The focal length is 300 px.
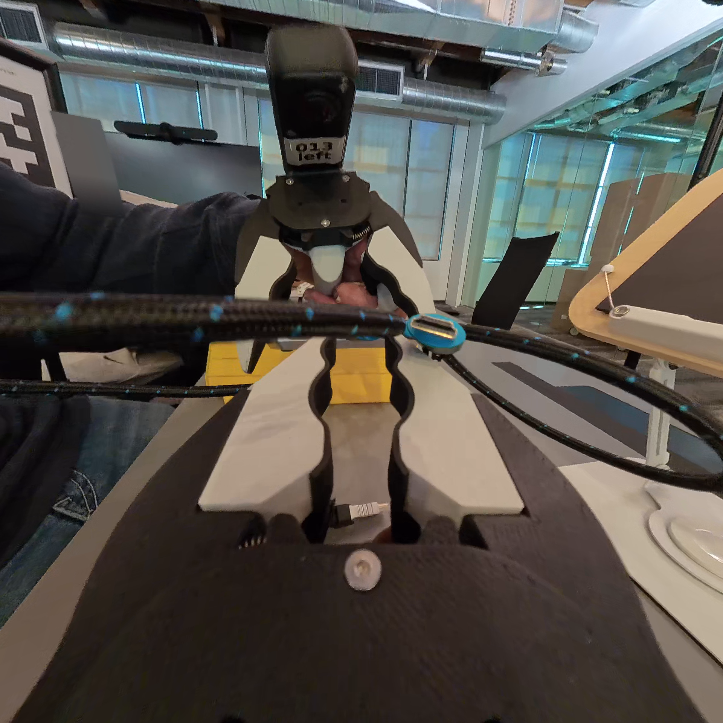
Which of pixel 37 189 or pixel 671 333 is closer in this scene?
pixel 671 333

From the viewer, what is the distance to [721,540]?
243mm

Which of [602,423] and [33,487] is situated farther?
[602,423]

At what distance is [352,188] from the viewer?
0.724 ft

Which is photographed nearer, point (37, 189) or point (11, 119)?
point (37, 189)

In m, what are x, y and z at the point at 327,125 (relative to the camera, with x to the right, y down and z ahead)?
(-0.020, -0.138, 0.177)

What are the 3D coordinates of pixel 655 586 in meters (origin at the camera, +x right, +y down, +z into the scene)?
(0.207, 0.158, 0.213)

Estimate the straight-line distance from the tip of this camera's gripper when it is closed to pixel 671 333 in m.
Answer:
0.227

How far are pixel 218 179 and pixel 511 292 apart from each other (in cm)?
333.7

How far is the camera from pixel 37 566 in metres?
0.235

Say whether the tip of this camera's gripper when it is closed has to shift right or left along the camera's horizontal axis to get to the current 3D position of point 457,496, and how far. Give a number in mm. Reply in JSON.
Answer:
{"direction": "right", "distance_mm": 20}

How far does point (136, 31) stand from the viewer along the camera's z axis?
3.241 meters

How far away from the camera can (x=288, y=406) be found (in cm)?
8.7

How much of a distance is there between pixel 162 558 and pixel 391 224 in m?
0.220

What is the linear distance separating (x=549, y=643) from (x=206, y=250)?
13.61 inches

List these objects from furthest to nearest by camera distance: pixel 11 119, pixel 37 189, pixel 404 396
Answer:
pixel 11 119
pixel 37 189
pixel 404 396

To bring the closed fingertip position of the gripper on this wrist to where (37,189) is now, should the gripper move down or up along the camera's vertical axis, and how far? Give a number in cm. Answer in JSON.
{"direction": "up", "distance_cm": 15.1}

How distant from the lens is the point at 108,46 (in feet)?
10.134

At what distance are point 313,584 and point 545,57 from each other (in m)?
4.709

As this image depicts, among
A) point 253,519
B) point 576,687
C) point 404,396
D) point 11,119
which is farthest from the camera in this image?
point 11,119

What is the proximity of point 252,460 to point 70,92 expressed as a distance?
578.2cm

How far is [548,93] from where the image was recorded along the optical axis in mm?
3363

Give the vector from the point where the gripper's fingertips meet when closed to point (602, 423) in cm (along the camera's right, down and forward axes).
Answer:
(34.5, 10.4, 28.2)

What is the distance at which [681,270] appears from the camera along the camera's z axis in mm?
252

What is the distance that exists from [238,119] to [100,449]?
4.954m

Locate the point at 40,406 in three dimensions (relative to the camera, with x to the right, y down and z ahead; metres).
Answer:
(-0.356, 0.050, 0.337)

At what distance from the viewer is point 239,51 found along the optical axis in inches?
132.33
